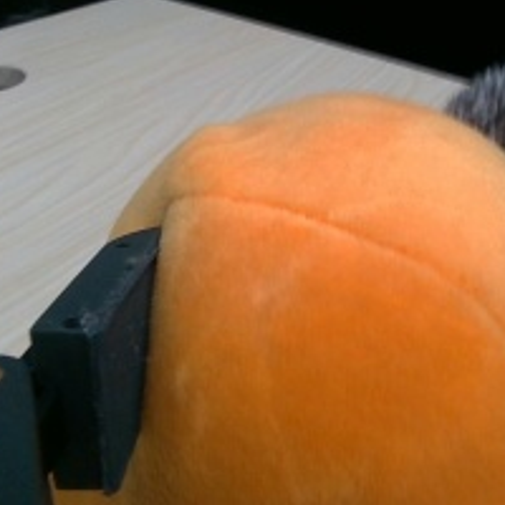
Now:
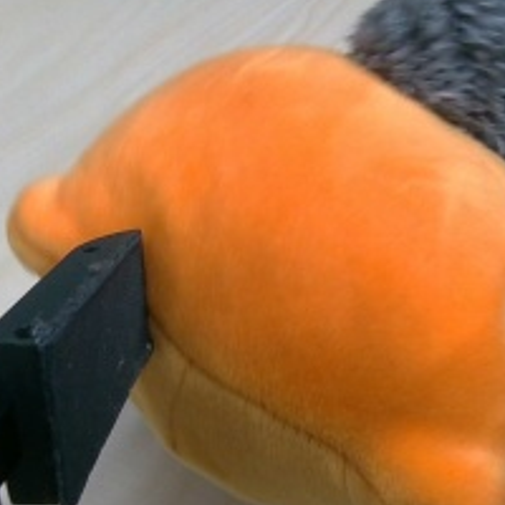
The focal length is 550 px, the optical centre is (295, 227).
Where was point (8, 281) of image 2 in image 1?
hidden
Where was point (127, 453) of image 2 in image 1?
hidden
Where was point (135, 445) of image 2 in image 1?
hidden
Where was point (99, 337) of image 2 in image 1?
on the gripper
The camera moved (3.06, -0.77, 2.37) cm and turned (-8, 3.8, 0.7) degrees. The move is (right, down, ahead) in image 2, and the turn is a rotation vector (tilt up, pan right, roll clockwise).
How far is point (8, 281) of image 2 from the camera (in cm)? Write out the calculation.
Same point in image 1: hidden, so can't triangulate
Depth by eye ≈ 21.0 cm
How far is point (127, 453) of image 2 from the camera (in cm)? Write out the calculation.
Same point in image 1: hidden, so can't triangulate
Depth by eye ≈ 17.0 cm
